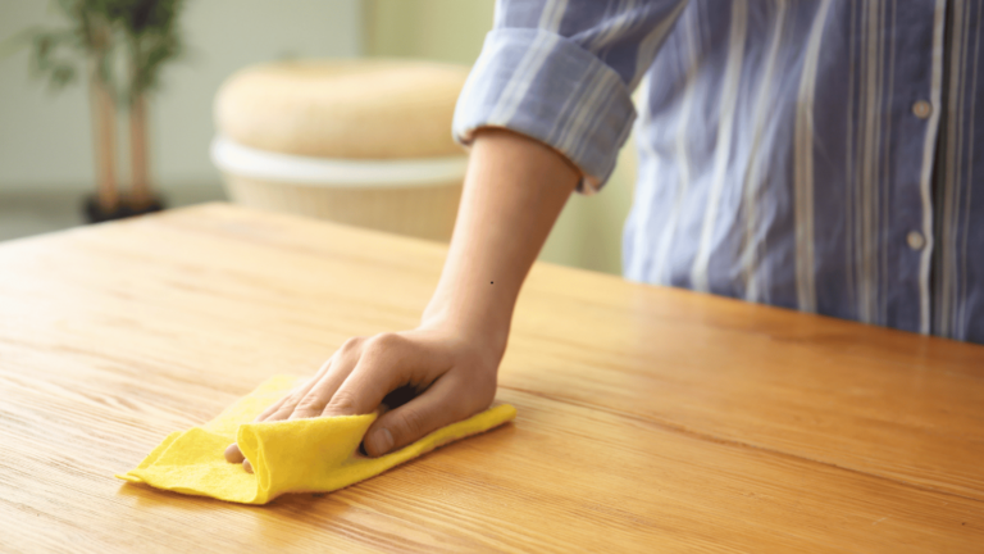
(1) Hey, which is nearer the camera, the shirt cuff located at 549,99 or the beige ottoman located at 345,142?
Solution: shirt cuff
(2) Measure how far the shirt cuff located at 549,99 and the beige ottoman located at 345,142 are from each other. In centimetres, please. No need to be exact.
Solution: 115
